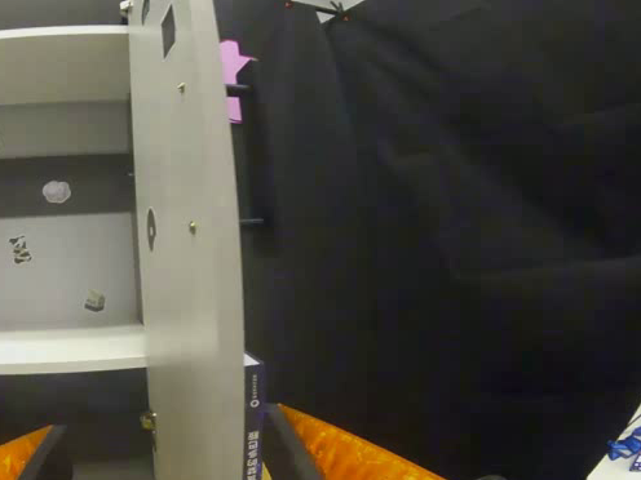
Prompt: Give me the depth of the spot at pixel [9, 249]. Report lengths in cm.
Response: approximately 59.2 centimetres

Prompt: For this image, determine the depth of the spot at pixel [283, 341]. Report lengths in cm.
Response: approximately 115.6 centimetres

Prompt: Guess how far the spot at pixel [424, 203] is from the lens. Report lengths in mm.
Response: approximately 1204 millimetres

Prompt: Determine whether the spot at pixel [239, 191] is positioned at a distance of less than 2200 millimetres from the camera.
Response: yes

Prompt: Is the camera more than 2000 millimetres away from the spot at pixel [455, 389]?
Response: no

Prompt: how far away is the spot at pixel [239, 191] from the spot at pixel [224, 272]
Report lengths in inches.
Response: approximately 35.2 inches

